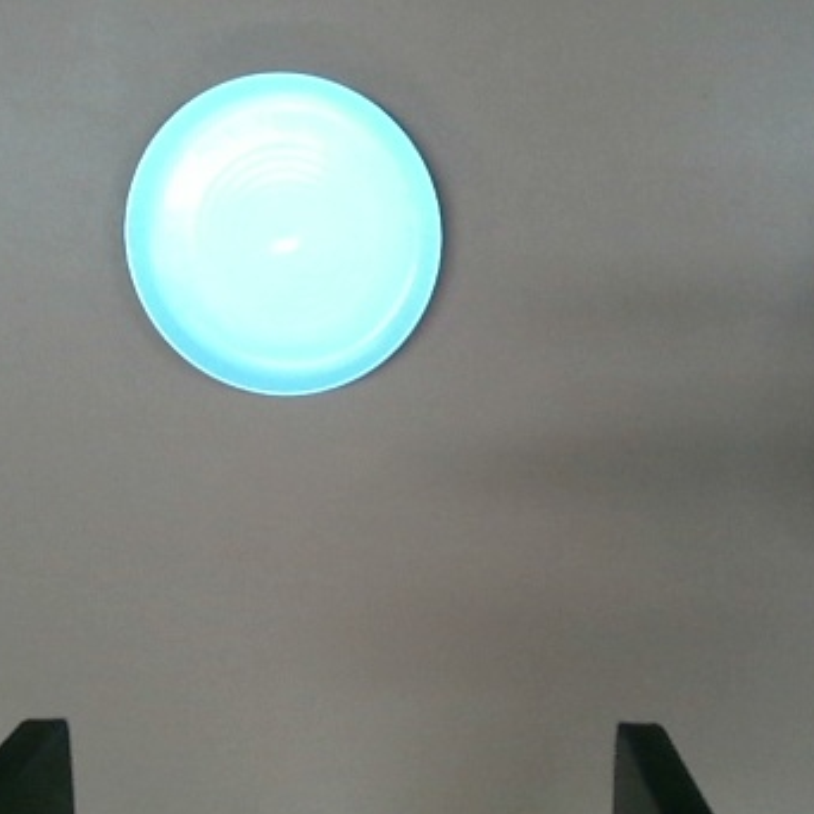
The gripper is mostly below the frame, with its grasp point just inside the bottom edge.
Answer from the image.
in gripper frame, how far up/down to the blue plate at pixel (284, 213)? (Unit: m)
0.155 m up
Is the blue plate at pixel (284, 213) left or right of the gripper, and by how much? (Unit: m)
0.059 m left
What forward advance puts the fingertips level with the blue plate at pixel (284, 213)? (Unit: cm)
About 40.1 cm
